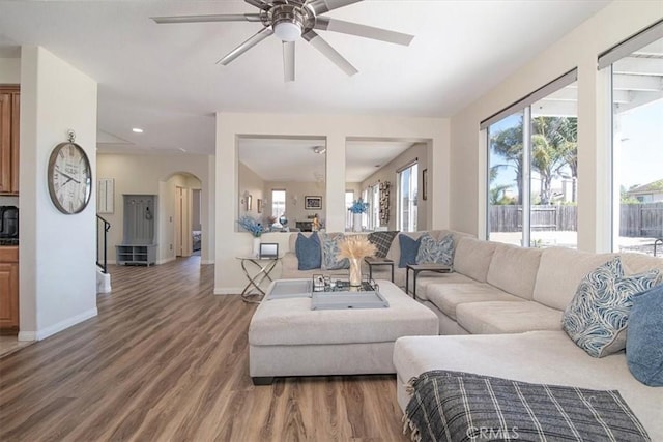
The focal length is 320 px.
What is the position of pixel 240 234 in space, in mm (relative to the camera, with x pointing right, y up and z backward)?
(-1364, -203, -4766)

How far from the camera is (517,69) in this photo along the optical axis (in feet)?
10.9

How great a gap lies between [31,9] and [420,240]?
4361mm

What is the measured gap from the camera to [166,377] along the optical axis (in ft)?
7.33

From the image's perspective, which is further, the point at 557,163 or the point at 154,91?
the point at 154,91

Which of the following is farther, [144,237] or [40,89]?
[144,237]

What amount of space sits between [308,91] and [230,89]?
94cm

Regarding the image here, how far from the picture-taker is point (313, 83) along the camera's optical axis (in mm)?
3656

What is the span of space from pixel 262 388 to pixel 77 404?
109 centimetres

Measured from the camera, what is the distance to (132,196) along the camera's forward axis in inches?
304

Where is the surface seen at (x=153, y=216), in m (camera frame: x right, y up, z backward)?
(-4.32, 0.10, -7.70)

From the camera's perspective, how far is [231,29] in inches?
103

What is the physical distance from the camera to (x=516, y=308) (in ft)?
7.40

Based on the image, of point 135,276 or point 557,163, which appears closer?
point 557,163

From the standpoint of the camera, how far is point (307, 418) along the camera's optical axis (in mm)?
1768

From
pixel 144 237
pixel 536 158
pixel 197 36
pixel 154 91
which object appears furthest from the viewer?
pixel 144 237

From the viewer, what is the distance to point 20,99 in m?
2.92

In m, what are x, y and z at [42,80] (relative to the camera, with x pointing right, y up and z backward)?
(-2.69, 1.31, -2.95)

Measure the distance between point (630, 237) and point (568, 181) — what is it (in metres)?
0.74

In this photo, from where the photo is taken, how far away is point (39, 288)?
2.89 m

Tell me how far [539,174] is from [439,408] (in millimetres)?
2971

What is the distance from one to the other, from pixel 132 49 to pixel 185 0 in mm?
1033

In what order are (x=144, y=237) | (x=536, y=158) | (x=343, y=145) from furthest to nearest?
1. (x=144, y=237)
2. (x=343, y=145)
3. (x=536, y=158)
